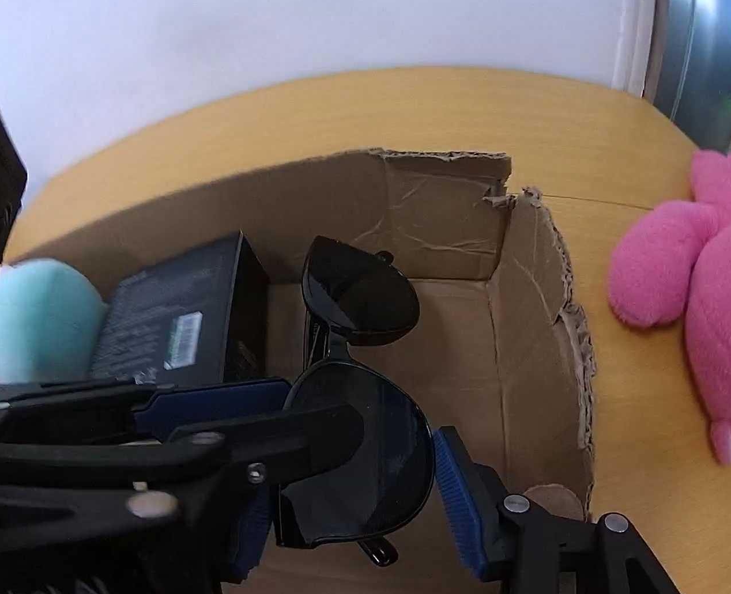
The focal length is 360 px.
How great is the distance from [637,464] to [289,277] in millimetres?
230

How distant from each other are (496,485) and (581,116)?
47.1cm

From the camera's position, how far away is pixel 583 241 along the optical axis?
224 millimetres

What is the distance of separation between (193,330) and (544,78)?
61.3cm

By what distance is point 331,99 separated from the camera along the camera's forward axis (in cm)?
43.8

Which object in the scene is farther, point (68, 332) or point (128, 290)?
point (128, 290)

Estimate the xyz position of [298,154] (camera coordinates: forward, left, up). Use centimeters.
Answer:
(34.1, 6.7, 14.9)

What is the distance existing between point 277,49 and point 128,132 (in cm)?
35.9

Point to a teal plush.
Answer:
(38, 317)

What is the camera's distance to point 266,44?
458 millimetres

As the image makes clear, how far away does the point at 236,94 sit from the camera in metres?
0.531

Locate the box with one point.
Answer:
(537, 299)

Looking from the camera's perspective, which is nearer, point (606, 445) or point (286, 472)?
point (286, 472)

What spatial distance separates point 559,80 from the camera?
17.50 inches

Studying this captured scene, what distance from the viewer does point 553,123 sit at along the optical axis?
34.1 centimetres

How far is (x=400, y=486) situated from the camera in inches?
3.92

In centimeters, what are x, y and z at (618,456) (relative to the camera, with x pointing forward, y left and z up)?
(13.6, -13.4, -7.8)

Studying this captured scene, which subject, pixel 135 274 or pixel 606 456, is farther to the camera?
pixel 135 274

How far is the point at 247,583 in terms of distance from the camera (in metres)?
0.119
